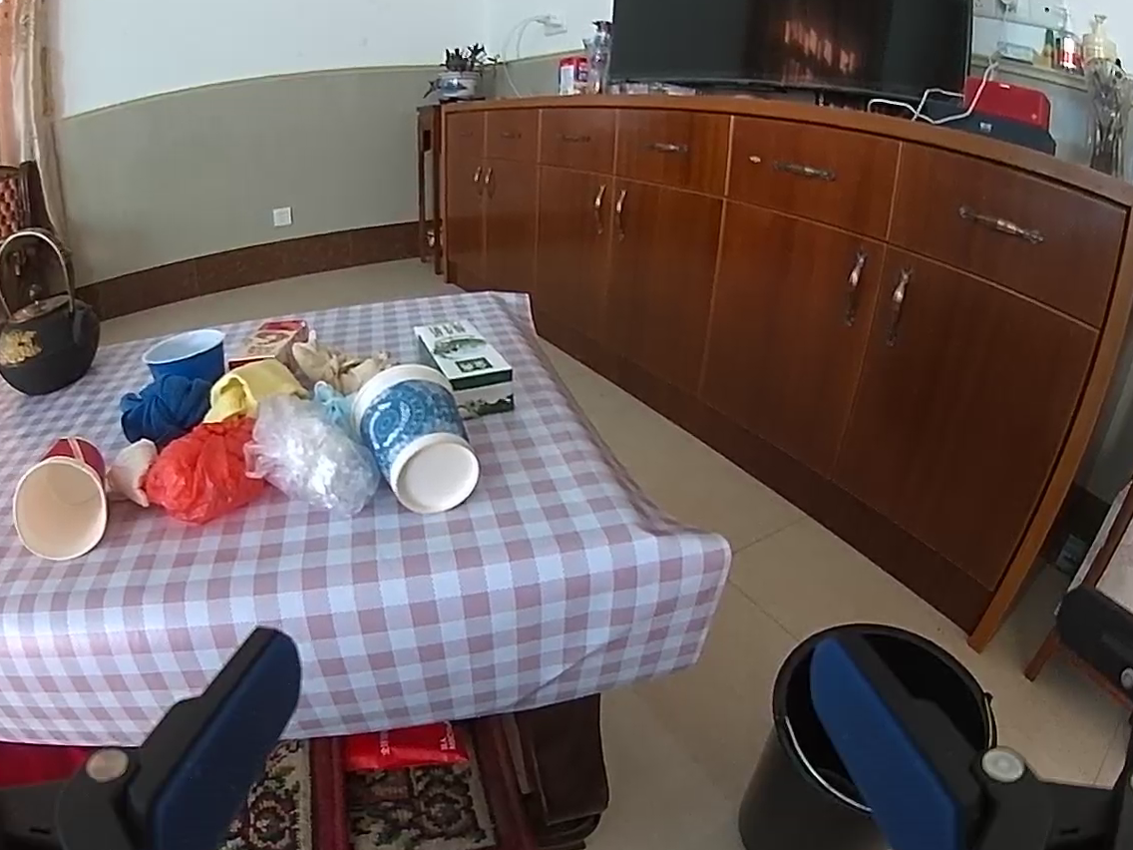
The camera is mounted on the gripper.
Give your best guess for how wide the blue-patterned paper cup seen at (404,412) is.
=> 58 mm
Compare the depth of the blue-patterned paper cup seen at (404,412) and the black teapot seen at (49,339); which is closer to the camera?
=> the blue-patterned paper cup
